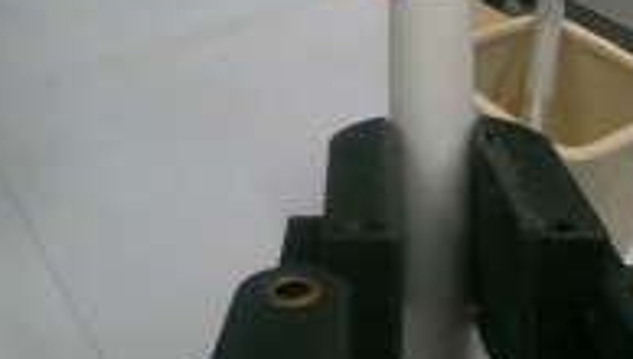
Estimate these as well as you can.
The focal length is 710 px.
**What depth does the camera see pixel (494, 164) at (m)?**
The distance from the camera to pixel (494, 164) is 0.089 m.

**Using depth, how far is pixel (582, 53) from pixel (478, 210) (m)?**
The Euclidean distance from pixel (582, 53) to pixel (478, 210) measures 0.215 m.

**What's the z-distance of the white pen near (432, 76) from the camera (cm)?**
The white pen near (432, 76) has a depth from the camera of 9.6 cm.

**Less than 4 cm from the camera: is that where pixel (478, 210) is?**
no

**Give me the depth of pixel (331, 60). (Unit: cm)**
In camera coordinates, pixel (331, 60) has a depth of 46.2 cm.

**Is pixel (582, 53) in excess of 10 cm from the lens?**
yes

